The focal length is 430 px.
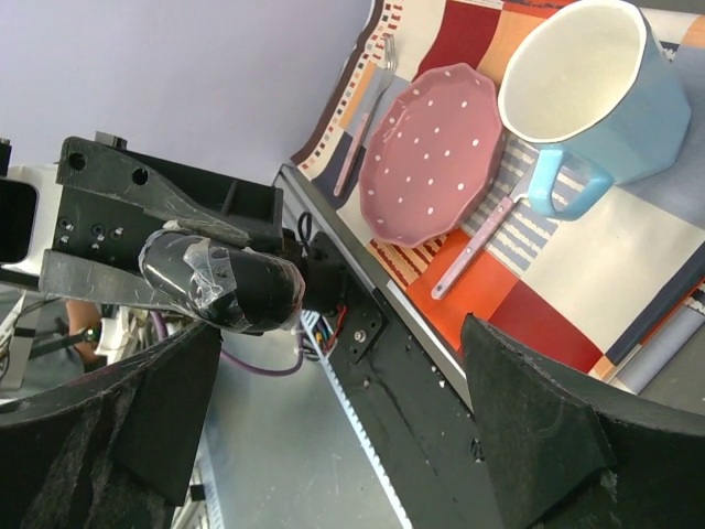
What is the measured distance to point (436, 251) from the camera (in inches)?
17.13

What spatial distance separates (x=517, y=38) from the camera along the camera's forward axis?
1.320ft

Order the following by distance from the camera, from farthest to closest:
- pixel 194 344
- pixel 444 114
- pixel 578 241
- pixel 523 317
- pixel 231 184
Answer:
pixel 444 114, pixel 523 317, pixel 578 241, pixel 231 184, pixel 194 344

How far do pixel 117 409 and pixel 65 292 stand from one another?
0.471 feet

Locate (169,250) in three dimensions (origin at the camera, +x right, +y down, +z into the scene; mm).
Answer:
(-60, -6, 141)

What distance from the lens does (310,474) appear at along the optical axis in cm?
52.3

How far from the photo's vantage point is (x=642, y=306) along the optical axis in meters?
0.279

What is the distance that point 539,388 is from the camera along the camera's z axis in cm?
8.9

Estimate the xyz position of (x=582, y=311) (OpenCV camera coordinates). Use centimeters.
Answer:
(16.7, 3.1, 31.2)

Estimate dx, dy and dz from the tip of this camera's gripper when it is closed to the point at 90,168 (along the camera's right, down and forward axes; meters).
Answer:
(-0.111, -0.064, 0.039)

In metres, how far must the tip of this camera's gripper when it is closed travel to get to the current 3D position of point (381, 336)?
0.333

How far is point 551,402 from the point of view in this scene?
84 millimetres

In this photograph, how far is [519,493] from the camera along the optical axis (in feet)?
0.325

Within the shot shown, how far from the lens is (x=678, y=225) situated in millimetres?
274

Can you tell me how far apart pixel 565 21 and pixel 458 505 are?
0.360 meters

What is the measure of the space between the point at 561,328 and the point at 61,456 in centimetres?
32.6

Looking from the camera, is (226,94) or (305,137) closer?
(226,94)

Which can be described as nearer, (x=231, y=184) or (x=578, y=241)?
(x=231, y=184)

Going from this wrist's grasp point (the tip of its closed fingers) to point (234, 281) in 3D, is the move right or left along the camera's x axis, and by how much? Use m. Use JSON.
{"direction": "left", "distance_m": 0.031}

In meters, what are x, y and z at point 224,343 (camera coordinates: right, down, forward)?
(-0.239, 0.140, 0.802)

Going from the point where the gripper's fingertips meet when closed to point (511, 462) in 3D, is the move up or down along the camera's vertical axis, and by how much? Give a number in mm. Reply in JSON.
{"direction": "down", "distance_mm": 27}

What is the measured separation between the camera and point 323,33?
2.110 feet

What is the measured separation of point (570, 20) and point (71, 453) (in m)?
0.296

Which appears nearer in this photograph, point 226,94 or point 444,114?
point 444,114

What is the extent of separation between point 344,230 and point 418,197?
0.137 meters

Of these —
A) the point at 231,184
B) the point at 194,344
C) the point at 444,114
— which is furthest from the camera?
the point at 444,114

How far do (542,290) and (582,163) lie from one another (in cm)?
11.3
